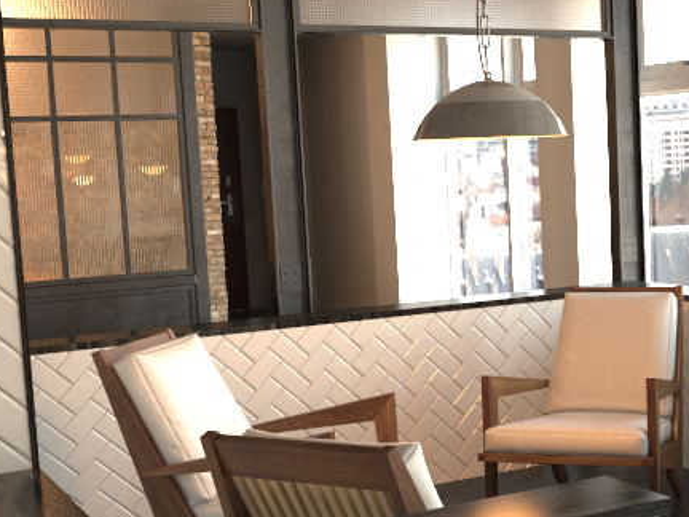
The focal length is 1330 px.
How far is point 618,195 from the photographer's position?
7.27 meters

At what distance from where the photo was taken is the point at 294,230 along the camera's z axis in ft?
21.8

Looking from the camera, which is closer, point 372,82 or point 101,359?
point 101,359

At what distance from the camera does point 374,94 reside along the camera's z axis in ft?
35.9

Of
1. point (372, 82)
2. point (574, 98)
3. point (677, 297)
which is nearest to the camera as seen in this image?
point (677, 297)

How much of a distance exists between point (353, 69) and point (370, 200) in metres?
1.19

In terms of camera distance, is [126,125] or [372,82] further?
[372,82]

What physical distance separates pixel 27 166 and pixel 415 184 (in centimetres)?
413

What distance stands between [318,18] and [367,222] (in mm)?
5583

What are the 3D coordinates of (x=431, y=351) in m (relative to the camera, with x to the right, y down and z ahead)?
(0.41, 0.43, 6.10)

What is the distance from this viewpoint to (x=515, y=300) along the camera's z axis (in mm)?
6249

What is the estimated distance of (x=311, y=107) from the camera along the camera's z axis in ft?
43.4

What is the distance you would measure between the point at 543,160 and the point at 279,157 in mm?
2435

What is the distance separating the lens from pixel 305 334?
5884 millimetres

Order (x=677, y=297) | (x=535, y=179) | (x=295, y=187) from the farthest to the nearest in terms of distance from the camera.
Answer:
(x=535, y=179), (x=295, y=187), (x=677, y=297)

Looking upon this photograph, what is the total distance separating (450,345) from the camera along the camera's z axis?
6139 millimetres

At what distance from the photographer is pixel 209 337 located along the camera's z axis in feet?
18.8

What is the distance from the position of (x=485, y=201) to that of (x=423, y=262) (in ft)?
2.70

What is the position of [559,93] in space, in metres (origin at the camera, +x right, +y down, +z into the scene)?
(1.33, -1.03, 8.22)

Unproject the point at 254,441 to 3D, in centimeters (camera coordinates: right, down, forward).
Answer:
(-19, 40, 302)

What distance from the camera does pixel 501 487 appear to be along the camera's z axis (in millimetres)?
5978

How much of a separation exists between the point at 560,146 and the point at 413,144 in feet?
8.64

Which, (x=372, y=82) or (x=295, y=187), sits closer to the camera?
(x=295, y=187)
